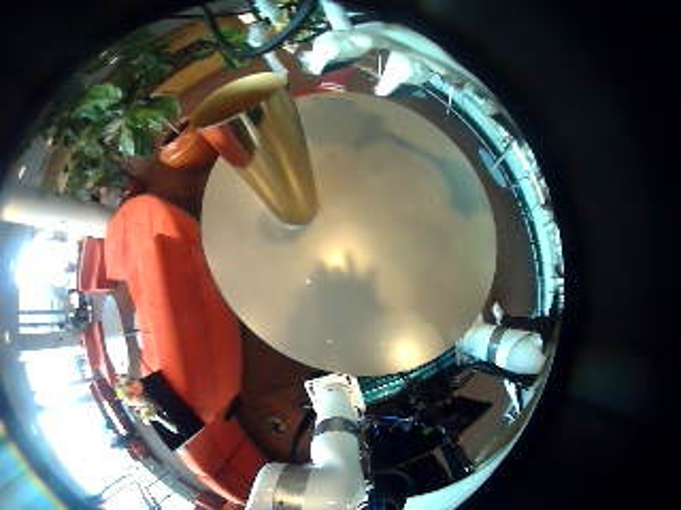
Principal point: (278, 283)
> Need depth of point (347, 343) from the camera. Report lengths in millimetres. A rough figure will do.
around 307 mm
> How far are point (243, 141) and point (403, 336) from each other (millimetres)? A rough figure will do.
around 420 mm
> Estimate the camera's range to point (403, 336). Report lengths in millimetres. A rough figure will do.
around 271 mm
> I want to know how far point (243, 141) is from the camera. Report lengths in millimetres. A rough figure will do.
around 122 mm
